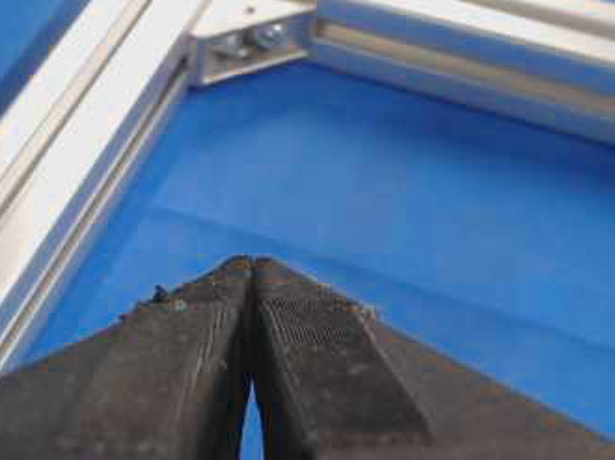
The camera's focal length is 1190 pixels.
**Question:** What's farther from the viewpoint: pixel (41, 390) or pixel (440, 209)?
**Answer:** pixel (440, 209)

**Question:** What's farther from the viewpoint: pixel (92, 2) or pixel (401, 418)?
**Answer:** pixel (92, 2)

**Question:** What's the distance to the frame corner bracket at (252, 36) from the camera position in centimetres? Number only.
**Answer:** 36.4

**Question:** Give me the range from the camera to pixel (245, 105). Give it in centimetres. Number only.
**Answer:** 35.9

**Question:** I'd like the distance from the camera to pixel (431, 155). Give it in centimetres. Number only.
**Answer:** 34.9

**Question:** Pixel (478, 110) is how far from the camera in centimetres? Number only.
**Answer:** 36.7

